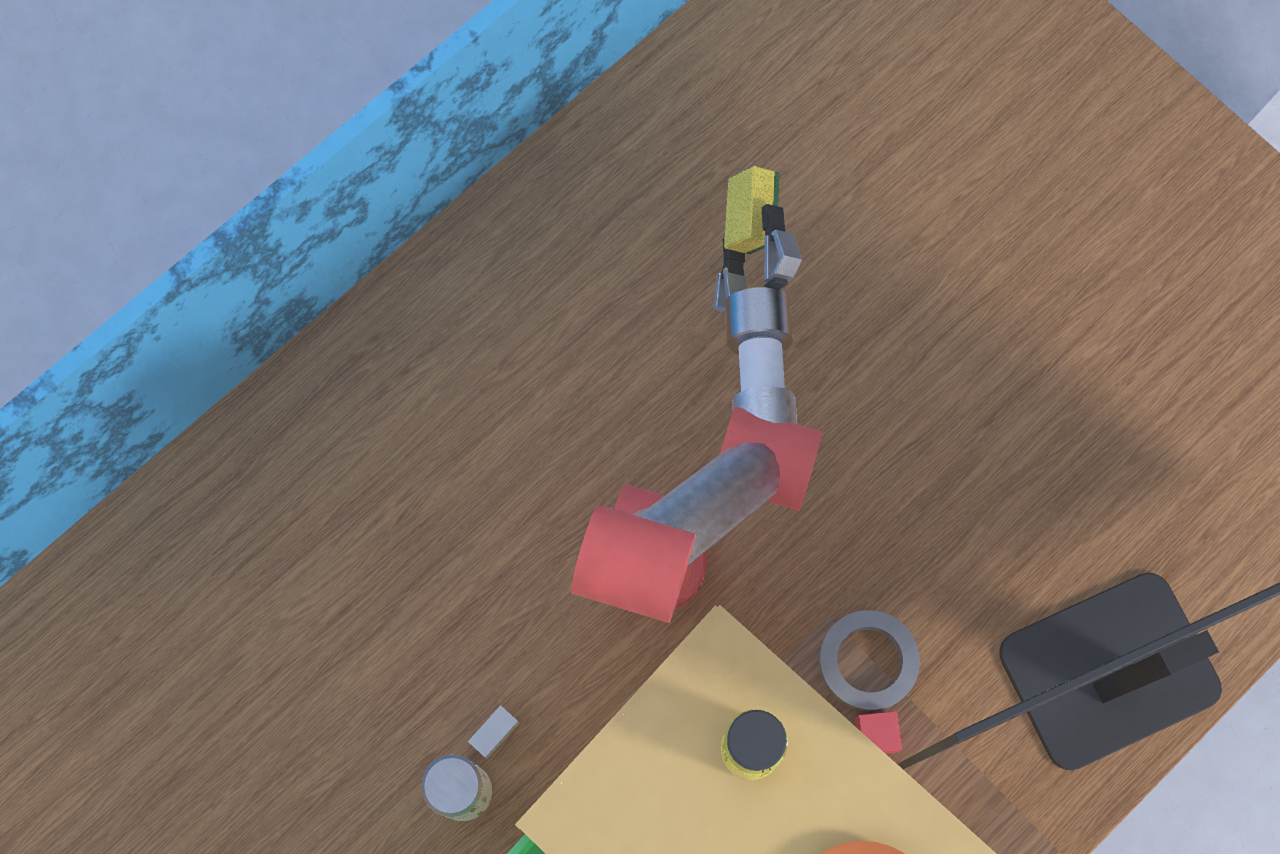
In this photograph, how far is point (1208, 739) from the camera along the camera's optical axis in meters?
2.627

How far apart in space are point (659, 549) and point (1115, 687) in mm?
614

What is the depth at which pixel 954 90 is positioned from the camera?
85.50 inches

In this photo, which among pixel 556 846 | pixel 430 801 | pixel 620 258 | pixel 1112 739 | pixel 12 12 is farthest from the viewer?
pixel 12 12

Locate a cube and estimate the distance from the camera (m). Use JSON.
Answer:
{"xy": [881, 730], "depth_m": 1.913}

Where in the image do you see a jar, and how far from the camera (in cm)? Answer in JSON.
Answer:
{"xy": [754, 744], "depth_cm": 160.3}

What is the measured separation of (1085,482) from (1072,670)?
0.751ft

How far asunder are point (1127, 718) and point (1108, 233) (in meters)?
0.602

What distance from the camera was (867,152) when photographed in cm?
215.0

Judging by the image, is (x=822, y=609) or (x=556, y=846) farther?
(x=822, y=609)

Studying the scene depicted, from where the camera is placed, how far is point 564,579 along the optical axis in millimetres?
2009

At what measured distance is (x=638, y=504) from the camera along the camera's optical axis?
1819 mm

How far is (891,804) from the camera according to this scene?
5.570 feet

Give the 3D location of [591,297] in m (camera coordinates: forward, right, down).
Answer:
(2.102, -0.060, -0.161)

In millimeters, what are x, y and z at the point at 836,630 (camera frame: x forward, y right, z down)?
(1963, 228, 236)

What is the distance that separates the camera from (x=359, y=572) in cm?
201.3

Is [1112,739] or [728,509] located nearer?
[728,509]

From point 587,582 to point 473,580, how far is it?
1.438 feet

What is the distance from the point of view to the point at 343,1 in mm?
2979
